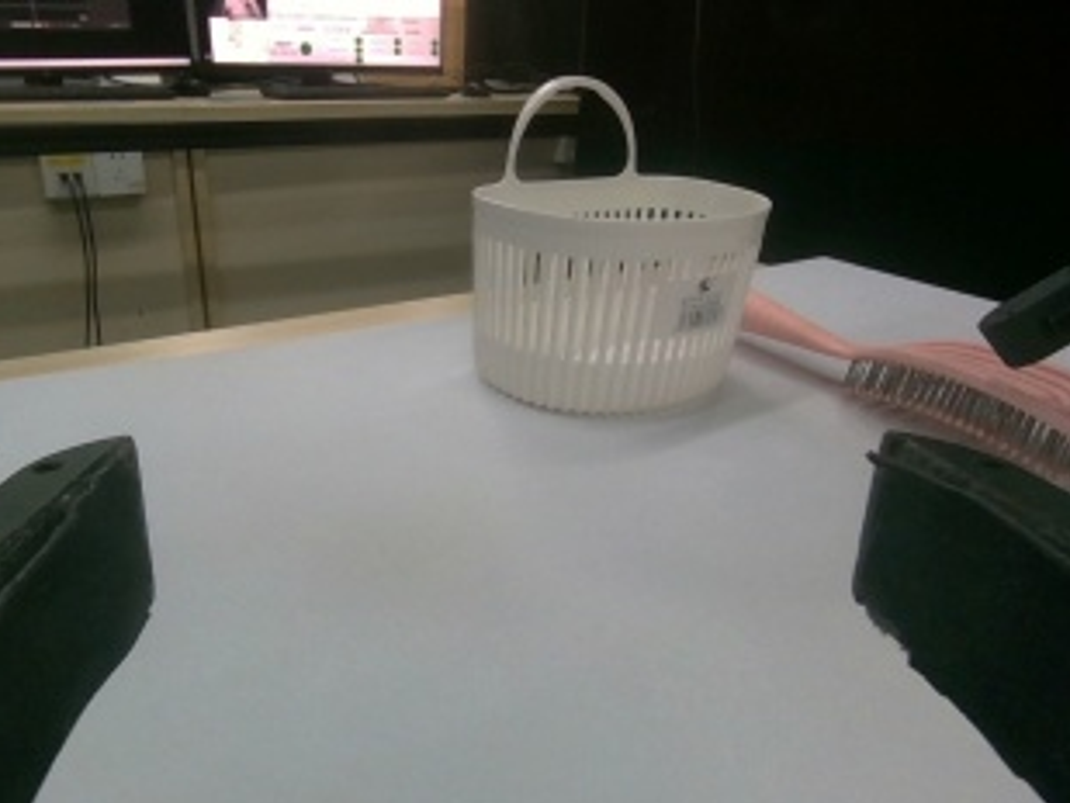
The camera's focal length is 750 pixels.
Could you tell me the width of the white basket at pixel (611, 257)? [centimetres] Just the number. 14.0
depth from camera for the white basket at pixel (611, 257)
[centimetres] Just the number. 33.8
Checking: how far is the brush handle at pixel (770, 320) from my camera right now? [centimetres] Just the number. 44.8
